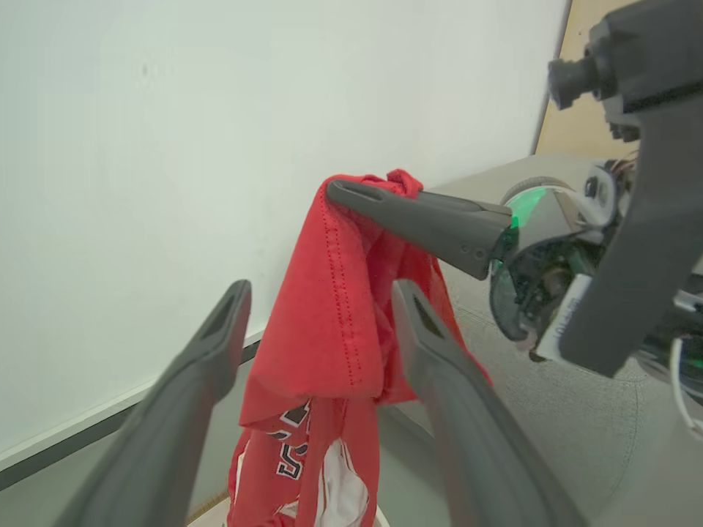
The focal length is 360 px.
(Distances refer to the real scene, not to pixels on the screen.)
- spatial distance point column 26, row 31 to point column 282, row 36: 14 inches
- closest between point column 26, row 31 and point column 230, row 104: Point column 26, row 31
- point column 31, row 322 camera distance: 18 inches
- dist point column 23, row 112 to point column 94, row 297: 11 inches
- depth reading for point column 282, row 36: 23 inches
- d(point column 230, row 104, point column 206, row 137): 3 inches
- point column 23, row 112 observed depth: 15 inches
